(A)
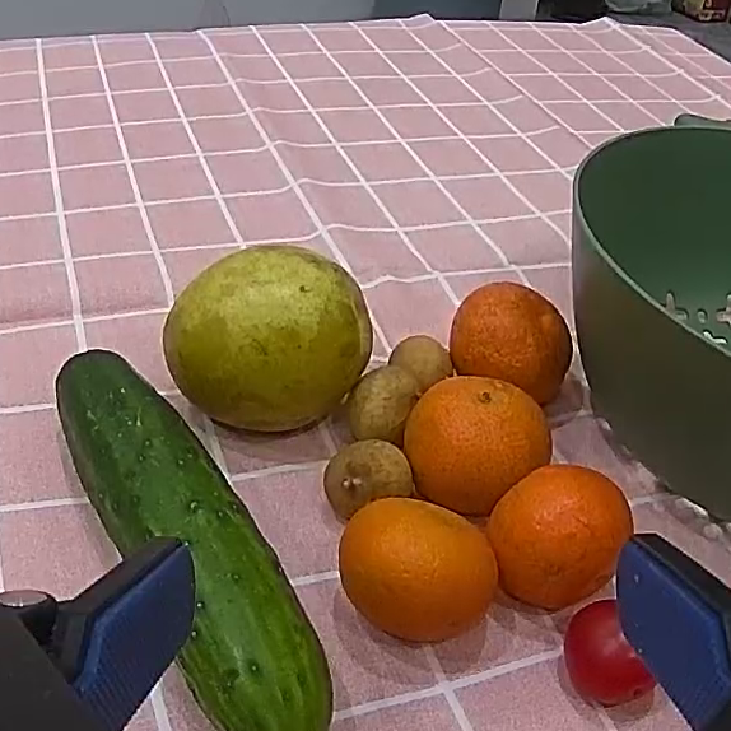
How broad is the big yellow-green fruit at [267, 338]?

approximately 6.9 centimetres

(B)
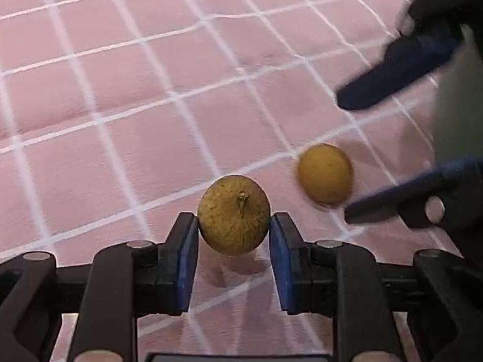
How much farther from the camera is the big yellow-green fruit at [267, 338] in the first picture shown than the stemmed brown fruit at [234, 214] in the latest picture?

13.7 centimetres

